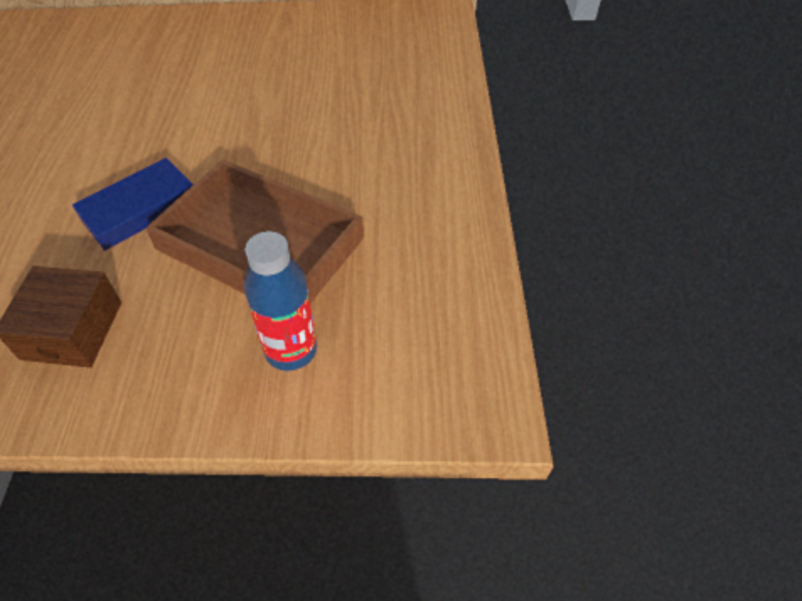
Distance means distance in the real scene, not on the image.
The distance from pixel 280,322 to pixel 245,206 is 21.7 cm.
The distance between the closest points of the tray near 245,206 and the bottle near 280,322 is 0.6 cm.
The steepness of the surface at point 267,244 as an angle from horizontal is 0 degrees.
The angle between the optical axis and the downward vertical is 37 degrees.
